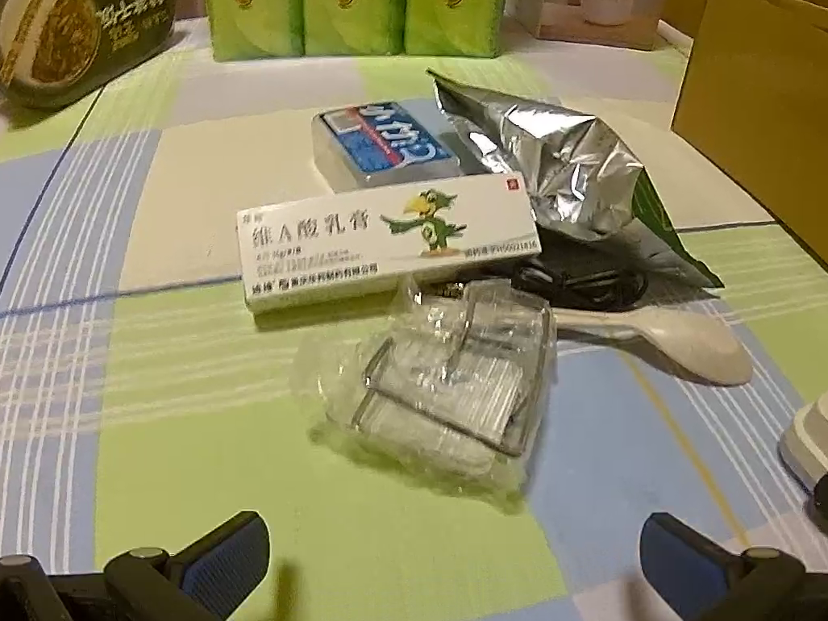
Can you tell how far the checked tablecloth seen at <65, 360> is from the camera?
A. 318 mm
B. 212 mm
B
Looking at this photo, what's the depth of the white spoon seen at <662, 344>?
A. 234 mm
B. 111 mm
A
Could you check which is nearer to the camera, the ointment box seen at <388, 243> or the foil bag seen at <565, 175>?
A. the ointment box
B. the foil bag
A
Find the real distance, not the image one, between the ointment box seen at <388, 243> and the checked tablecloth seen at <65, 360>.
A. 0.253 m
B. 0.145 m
B
